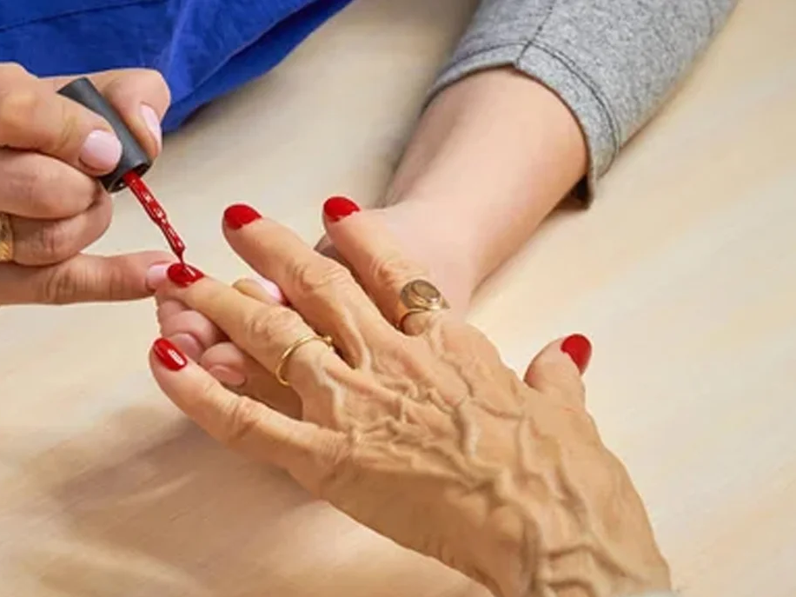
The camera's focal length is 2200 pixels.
Question: What's the span of the nail polish brush along its longest direction? Reply in plain English.
Answer: close to 7.0 centimeters

Question: For a two-finger grasp, how wide is the nail polish brush? Reply in plain English.
Answer: Close to 1.7 centimeters.

Question: In this picture, how far from the camera is the nail polish brush? Reply in plain English.
Answer: 73.0 centimeters, roughly.

